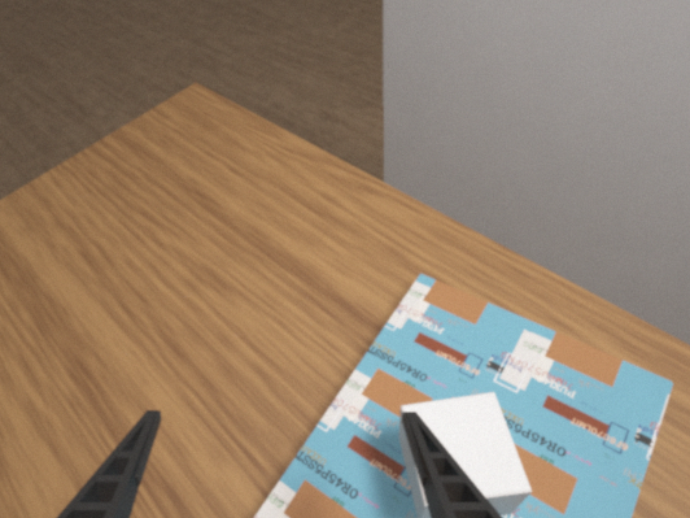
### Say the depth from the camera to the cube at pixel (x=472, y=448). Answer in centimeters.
22.0 centimetres.

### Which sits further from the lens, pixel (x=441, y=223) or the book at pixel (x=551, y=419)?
Pixel (x=441, y=223).

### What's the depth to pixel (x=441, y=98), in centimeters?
78.8 centimetres.

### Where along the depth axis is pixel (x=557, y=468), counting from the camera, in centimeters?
25.5 centimetres.

